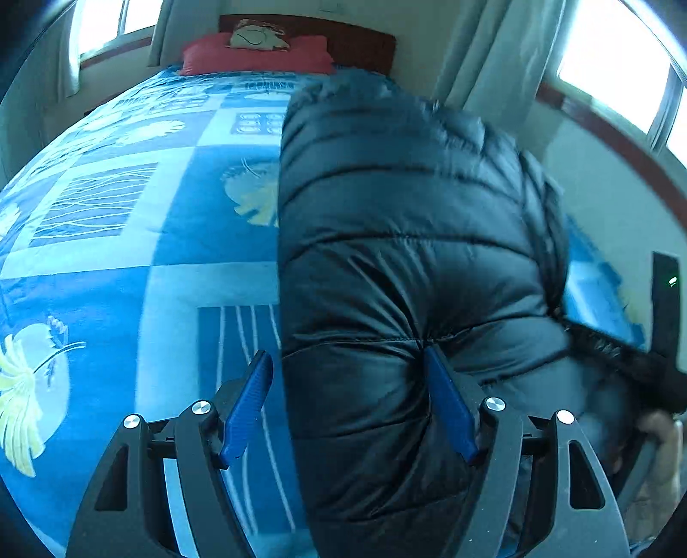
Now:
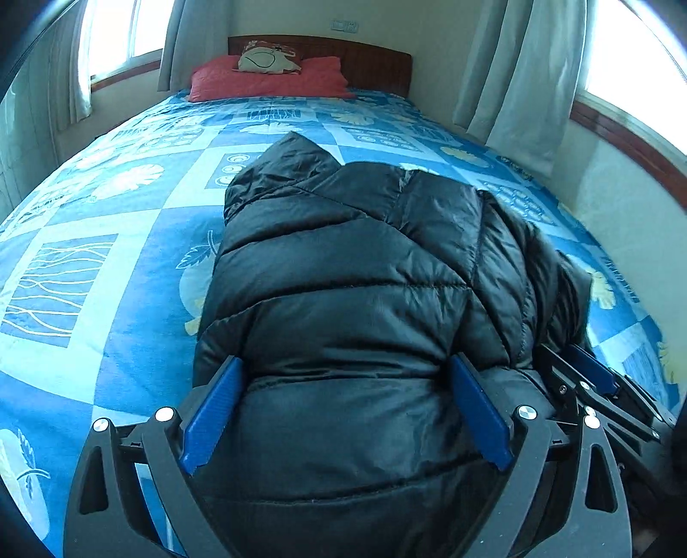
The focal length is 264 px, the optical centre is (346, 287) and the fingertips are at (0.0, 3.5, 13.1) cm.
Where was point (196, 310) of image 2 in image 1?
[242, 200]
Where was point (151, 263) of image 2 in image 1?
[196, 177]
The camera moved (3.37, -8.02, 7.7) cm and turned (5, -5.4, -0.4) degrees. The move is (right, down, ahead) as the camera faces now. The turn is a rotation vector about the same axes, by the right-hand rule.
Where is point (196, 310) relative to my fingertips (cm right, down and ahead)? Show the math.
Same point in image 1: (242, 200)
Lens distortion: too large to triangulate
Depth by eye ≈ 17.1 cm
Right of the camera ≈ -11.1 cm
Down from the camera ≈ 1.7 cm
Offset = (right, down, depth) - fingertips = (-11.1, 1.7, 17.1) - (0.0, 3.5, 13.1) = (-11.1, -1.8, 4.0) cm
Is that point where the fingertips would close? no
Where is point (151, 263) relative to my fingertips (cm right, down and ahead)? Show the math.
Same point in image 1: (196, 177)
Lens distortion: too large to triangulate
Depth by eye ≈ 18.9 cm
Right of the camera ≈ -17.6 cm
Down from the camera ≈ -2.2 cm
Offset = (right, down, depth) - fingertips = (-17.6, -2.2, 18.9) - (0.0, 3.5, 13.1) = (-17.6, -5.7, 5.8) cm
Is that point where the fingertips would close? no
